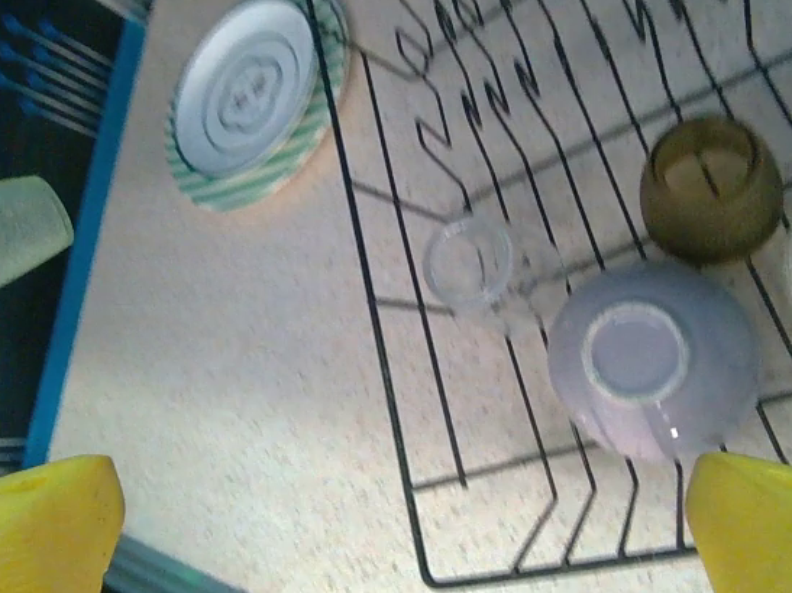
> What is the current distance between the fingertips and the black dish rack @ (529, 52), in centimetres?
43.3 centimetres
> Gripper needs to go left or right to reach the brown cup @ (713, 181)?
right
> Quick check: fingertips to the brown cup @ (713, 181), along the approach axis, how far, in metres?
0.202 metres
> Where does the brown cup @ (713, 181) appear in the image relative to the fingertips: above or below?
above
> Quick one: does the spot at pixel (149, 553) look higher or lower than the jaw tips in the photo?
lower
